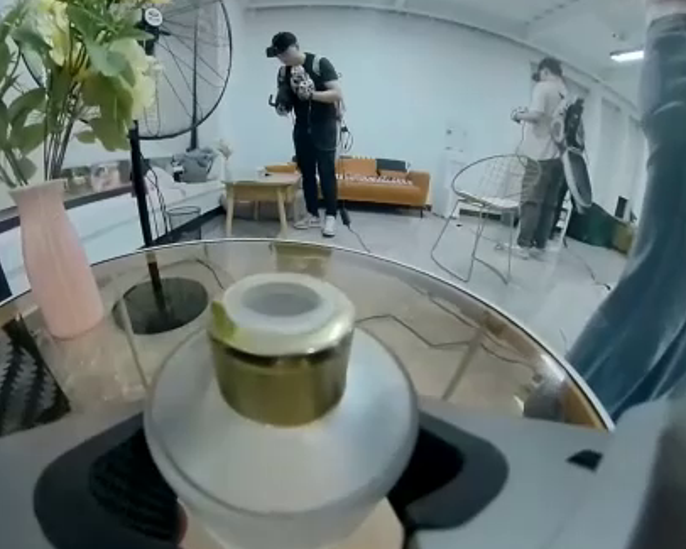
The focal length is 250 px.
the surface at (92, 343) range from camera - 14 cm.
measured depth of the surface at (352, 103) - 291 cm.
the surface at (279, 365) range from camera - 5 cm.
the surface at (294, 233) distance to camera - 194 cm.
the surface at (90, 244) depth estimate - 77 cm.
